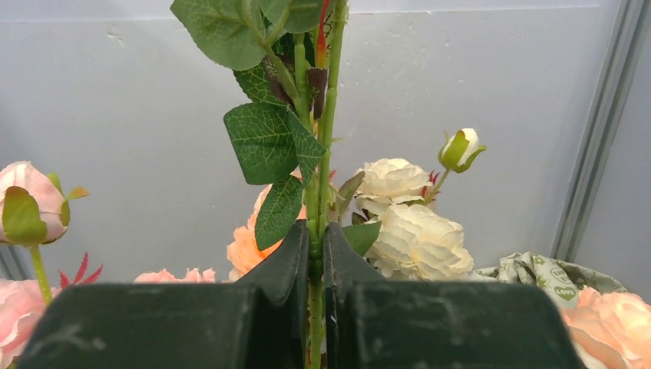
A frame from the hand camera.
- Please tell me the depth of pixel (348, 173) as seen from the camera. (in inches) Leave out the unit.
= 25.3
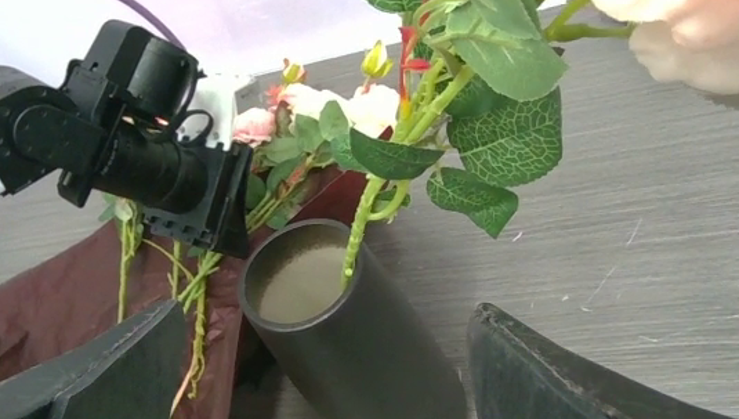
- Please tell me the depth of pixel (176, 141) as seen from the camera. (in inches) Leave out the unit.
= 19.0
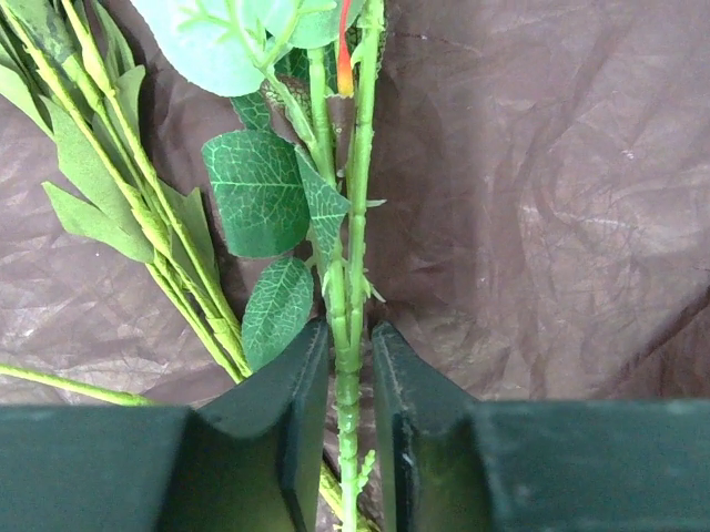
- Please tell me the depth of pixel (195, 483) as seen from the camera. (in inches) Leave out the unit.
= 1.4
